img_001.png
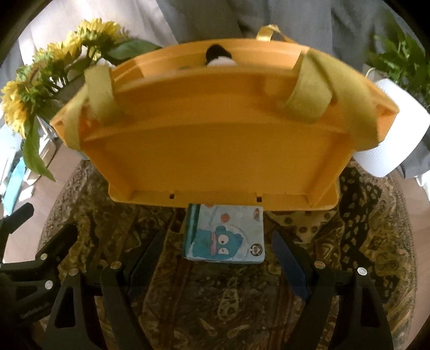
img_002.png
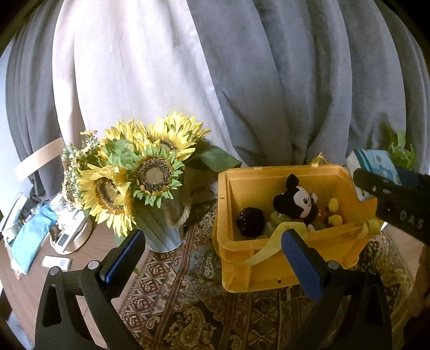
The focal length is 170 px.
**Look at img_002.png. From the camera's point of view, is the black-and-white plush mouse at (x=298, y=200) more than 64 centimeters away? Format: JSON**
{"value": false}

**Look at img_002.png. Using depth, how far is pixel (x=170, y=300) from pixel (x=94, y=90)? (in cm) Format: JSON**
{"value_cm": 48.6}

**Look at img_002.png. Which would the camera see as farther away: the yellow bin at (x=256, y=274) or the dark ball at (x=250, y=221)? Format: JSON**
{"value": "dark ball"}

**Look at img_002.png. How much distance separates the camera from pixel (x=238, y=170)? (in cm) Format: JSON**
{"value_cm": 32.3}

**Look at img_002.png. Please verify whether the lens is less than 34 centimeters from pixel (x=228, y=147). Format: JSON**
{"value": false}

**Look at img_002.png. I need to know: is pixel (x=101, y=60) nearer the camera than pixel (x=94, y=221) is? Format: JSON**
{"value": true}

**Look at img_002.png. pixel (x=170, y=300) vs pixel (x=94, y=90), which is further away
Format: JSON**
{"value": "pixel (x=94, y=90)"}

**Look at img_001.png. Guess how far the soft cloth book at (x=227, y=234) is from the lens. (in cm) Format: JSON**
{"value_cm": 13.6}

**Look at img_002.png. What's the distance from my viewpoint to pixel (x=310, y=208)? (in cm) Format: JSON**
{"value_cm": 28.2}

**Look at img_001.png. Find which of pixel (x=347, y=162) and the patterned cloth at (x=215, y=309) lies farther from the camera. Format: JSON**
{"value": "patterned cloth at (x=215, y=309)"}

